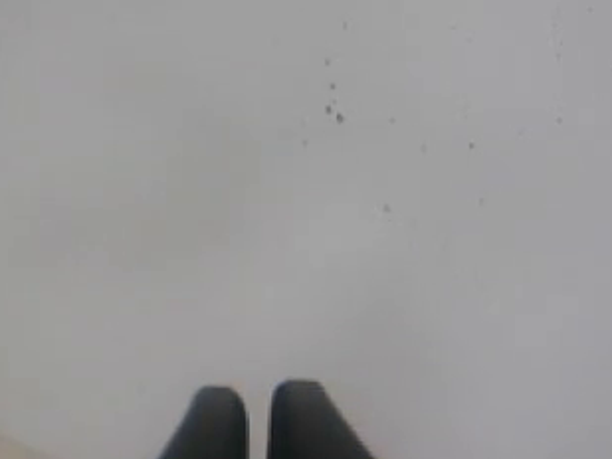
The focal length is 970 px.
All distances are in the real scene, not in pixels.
Any idea how far pixel (8, 153) is from pixel (264, 343)? 216 mm
Length of the straight line joining pixel (482, 353) and pixel (414, 105)? 182 mm
Find the depth of pixel (389, 113). 661 mm
what is distance of pixel (363, 400) to the camera 696 mm
How far off is pixel (611, 376) from whoever took this picture? 709 mm
From this vantage point, how far off is pixel (482, 353)? 697 mm
